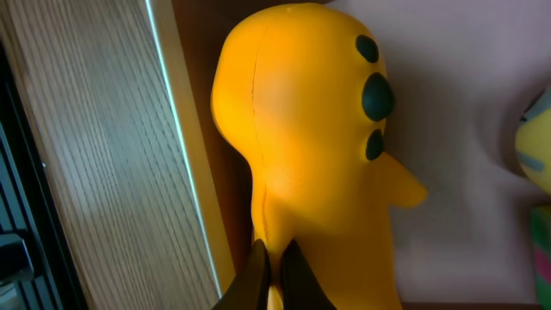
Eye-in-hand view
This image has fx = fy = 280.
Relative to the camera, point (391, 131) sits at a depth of 15.9 centimeters.
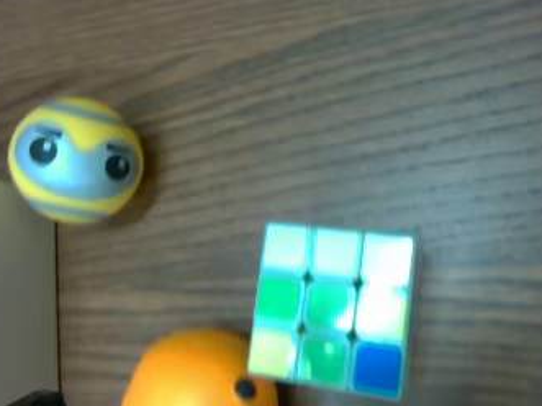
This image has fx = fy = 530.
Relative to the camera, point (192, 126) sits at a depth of 27.7 centimeters.
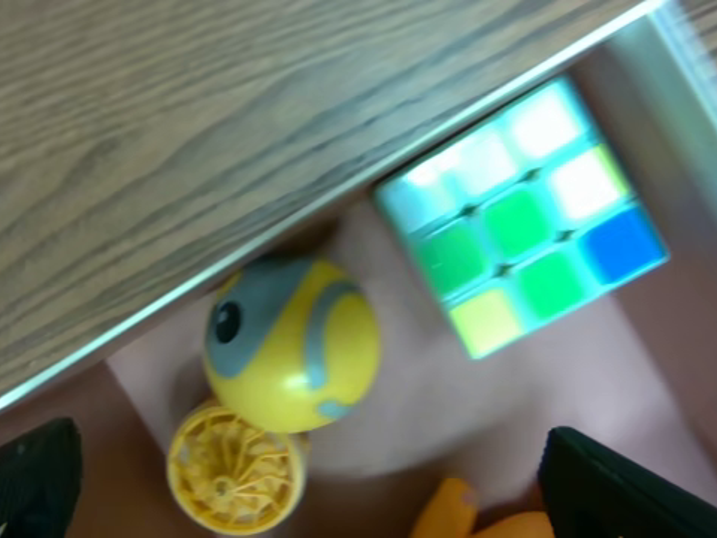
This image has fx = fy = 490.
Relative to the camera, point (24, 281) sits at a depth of 19.2 centimeters.
